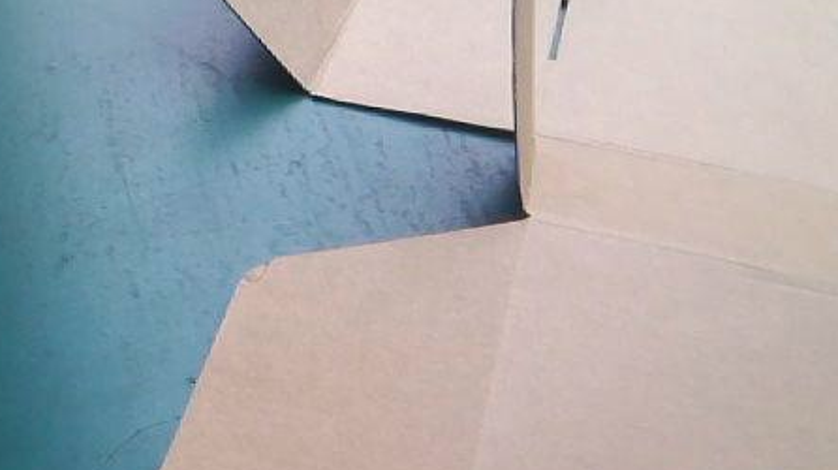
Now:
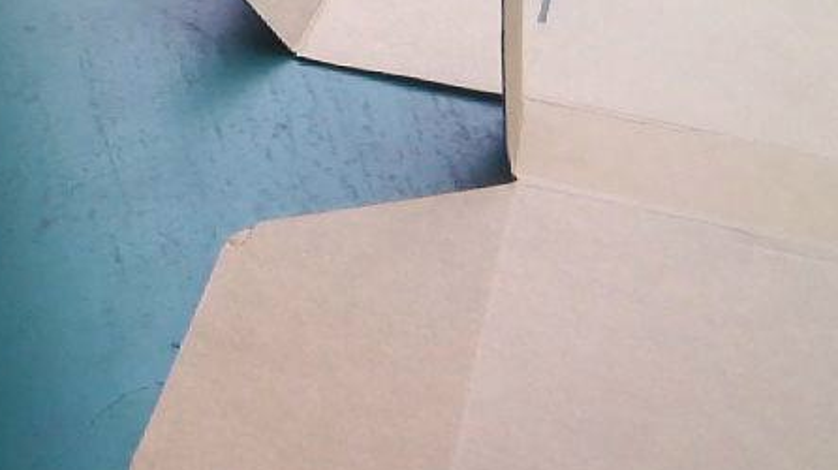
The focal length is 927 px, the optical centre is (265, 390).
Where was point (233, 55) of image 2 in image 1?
[249, 94]
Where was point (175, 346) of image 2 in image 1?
[191, 381]
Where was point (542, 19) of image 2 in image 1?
[552, 56]
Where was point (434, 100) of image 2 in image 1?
[447, 137]
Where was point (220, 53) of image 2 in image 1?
[236, 92]
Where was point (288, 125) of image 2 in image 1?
[302, 162]
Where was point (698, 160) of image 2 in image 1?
[709, 196]
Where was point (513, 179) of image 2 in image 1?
[526, 215]
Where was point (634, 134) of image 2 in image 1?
[645, 170]
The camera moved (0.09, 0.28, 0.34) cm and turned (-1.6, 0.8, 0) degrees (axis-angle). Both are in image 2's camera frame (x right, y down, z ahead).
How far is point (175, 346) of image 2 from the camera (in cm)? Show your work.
Same point in image 1: (191, 381)
Lens distortion: small
With the camera's turn undone = (191, 381) rotated by (1.6, -0.8, 0) degrees = (178, 355)
Disparity in y = 355 - 346 = 9 px, too small to triangulate
Estimated depth: about 32.6 cm
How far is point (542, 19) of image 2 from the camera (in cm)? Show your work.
Same point in image 1: (552, 56)
Lens distortion: small
With the camera's turn undone = (552, 56) rotated by (1.6, -0.8, 0) degrees = (541, 28)
Disparity in y = 28 - 19 = 9 px, too small to triangulate
Estimated depth: about 44.7 cm
